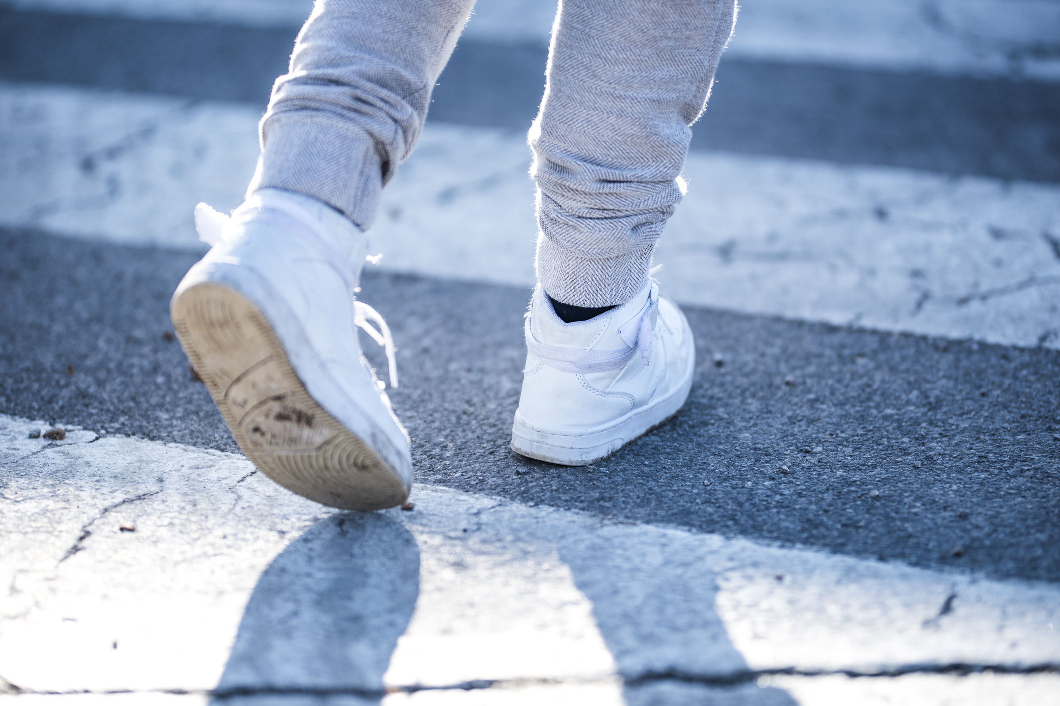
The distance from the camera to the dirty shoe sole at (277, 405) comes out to 101.8 centimetres.
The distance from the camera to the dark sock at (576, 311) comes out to 123.2 centimetres.
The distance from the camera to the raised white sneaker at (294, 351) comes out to 100.4 centimetres.
